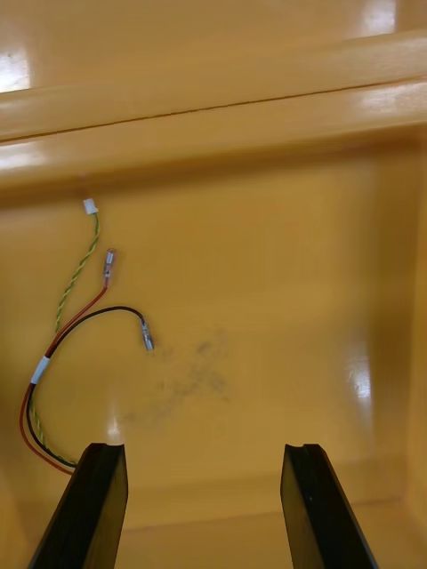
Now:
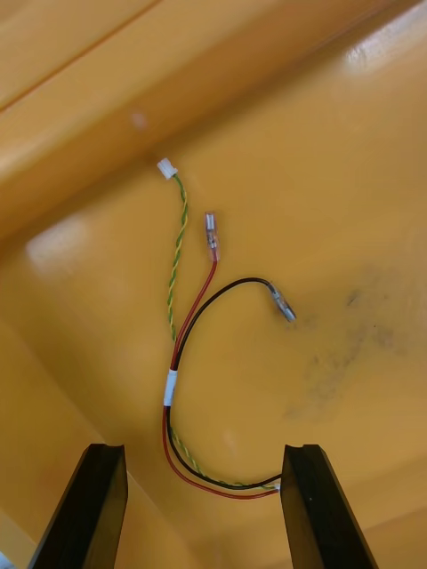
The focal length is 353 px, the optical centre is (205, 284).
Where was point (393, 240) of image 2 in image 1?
[242, 317]
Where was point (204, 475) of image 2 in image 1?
[46, 447]
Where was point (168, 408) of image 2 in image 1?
[33, 385]
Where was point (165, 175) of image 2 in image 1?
[87, 211]
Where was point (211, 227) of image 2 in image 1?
[109, 261]
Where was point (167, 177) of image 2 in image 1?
[88, 213]
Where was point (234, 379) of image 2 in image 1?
[94, 379]
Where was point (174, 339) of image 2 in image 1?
[56, 333]
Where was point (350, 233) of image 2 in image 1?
[213, 301]
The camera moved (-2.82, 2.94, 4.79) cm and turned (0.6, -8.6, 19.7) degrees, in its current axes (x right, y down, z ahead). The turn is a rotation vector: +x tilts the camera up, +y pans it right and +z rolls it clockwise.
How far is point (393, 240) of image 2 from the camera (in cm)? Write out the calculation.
Same point in image 1: (242, 317)
Lens distortion: small
Without the rotation = (242, 317) rotated by (-0.6, 8.6, -19.7) degrees = (306, 298)
Parallax in x = 306 - 393 = -87 px
Pixels from centre = 306 - 205 = 101 px
Depth = (focal length * move right - pixels from centre * move ahead) / parallax = (353 * (-2.82) - 101 * 4.79) / (-87) = (-995.46 - 483.79) / (-87) = -1479.25 / (-87) = 17.0 cm
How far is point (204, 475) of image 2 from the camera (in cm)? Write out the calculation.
Same point in image 1: (46, 447)
Lens distortion: small
Without the rotation = (46, 447) rotated by (-0.6, 8.6, -19.7) degrees = (166, 478)
Parallax in x = 166 - 204 = -38 px
Pixels from centre = 166 - 205 = -39 px
Depth = (focal length * move right - pixels from centre * move ahead) / parallax = (353 * (-2.82) - (-39) * 4.79) / (-38) = (-995.46 - (-186.81)) / (-38) = -808.65 / (-38) = 21.3 cm
